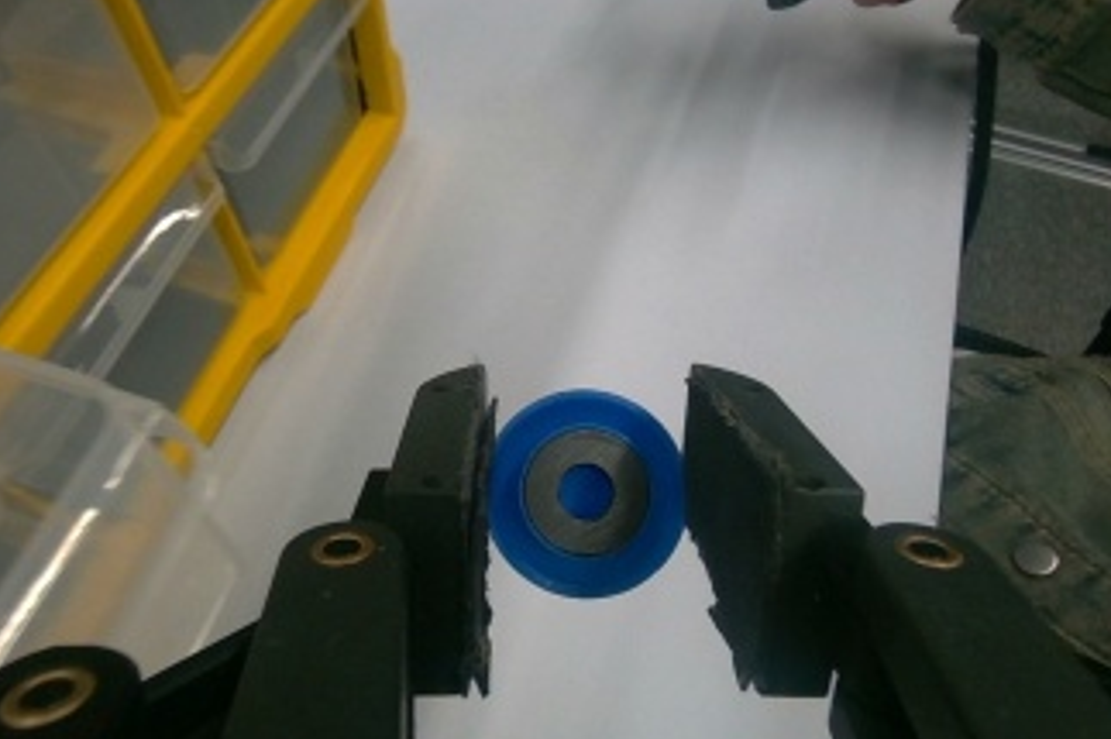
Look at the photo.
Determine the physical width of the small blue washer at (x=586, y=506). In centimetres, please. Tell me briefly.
Measured across, the small blue washer at (x=586, y=506) comes to 2.2 cm.

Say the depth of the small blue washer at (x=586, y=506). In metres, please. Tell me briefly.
From the viewpoint of this photo, the small blue washer at (x=586, y=506) is 0.089 m away.

